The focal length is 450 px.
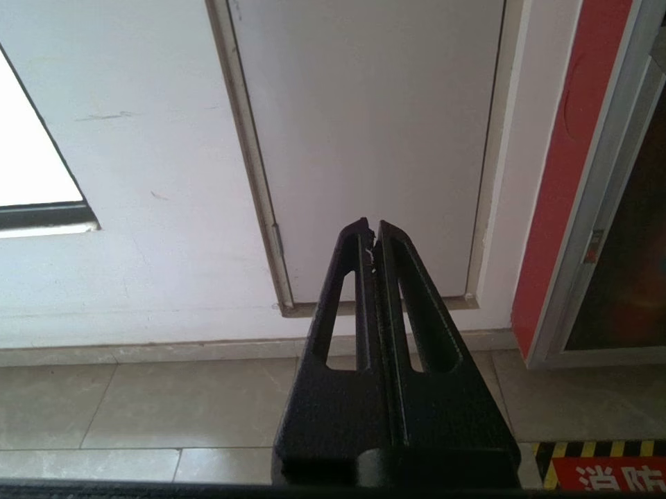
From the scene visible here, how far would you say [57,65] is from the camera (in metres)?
0.89

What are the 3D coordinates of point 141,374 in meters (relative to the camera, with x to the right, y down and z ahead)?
(-0.616, 0.403, 1.450)

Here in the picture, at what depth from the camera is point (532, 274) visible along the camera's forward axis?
3.531ft

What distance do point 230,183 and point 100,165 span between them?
11.85 inches

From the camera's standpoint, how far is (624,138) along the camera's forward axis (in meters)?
0.73

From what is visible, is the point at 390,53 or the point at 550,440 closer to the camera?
the point at 390,53

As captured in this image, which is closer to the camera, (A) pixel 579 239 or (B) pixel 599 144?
(B) pixel 599 144

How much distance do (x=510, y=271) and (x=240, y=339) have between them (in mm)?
824

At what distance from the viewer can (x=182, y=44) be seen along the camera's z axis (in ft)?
2.79

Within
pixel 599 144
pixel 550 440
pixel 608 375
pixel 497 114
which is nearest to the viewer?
pixel 599 144

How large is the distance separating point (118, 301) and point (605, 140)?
128.0 cm

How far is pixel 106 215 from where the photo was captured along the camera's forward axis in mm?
1127

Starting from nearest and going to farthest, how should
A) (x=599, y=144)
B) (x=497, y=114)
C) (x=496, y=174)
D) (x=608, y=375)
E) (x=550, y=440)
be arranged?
1. (x=599, y=144)
2. (x=497, y=114)
3. (x=496, y=174)
4. (x=550, y=440)
5. (x=608, y=375)

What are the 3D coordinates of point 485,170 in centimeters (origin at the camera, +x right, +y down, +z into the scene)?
(34.9, -18.2, 102.7)

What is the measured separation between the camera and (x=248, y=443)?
4.059ft

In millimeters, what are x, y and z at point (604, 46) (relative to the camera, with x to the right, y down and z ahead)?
(431, -322, 711)

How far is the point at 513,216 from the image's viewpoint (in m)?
1.06

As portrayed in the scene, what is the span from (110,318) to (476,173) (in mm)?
1143

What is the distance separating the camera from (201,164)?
3.330 feet

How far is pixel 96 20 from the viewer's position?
0.83 meters

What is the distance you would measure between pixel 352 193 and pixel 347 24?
374 mm

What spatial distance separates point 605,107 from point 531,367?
0.69 m

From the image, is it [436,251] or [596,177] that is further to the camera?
[436,251]
